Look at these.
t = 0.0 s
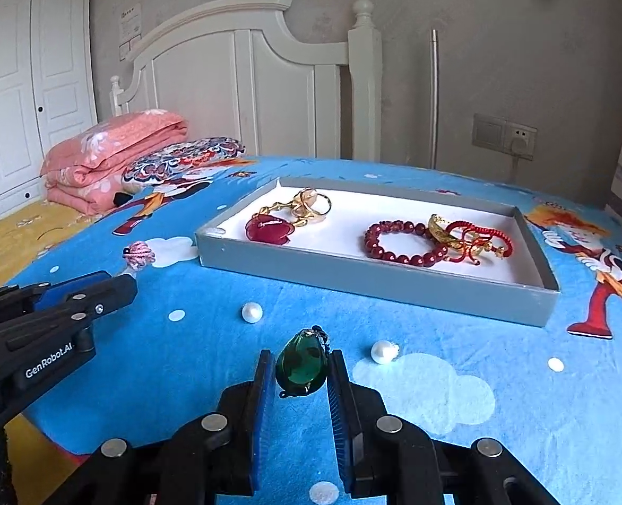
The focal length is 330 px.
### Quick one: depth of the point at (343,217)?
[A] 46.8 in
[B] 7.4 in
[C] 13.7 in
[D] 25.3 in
[C] 13.7 in

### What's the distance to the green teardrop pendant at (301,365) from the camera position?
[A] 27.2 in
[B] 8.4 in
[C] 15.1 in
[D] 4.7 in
[D] 4.7 in

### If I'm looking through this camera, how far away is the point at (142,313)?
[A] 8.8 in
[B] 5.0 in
[A] 8.8 in

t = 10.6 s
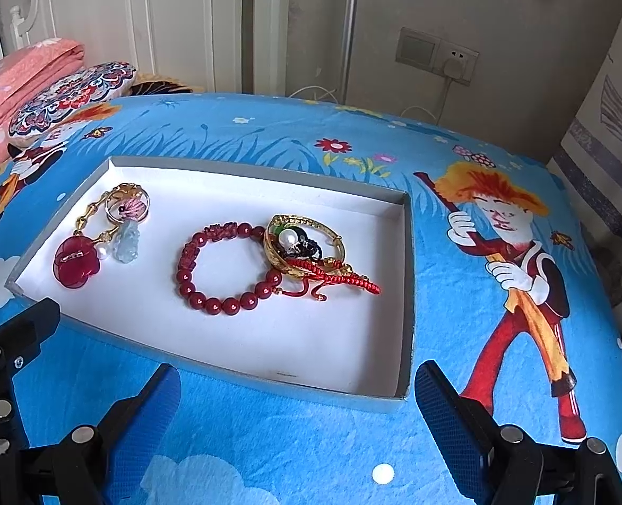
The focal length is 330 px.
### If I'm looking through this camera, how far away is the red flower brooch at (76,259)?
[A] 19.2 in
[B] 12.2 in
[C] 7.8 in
[C] 7.8 in

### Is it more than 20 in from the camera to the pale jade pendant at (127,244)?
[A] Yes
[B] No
[B] No

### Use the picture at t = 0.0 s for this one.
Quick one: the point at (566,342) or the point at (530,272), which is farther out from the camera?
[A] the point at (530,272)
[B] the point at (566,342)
[A] the point at (530,272)

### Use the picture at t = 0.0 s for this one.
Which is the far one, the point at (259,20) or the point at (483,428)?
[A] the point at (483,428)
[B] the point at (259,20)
[B] the point at (259,20)

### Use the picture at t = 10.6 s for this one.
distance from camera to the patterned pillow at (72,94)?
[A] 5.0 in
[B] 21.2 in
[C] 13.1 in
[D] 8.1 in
[B] 21.2 in

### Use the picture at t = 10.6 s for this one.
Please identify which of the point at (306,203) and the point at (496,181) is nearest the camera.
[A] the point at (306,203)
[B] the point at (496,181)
[A] the point at (306,203)

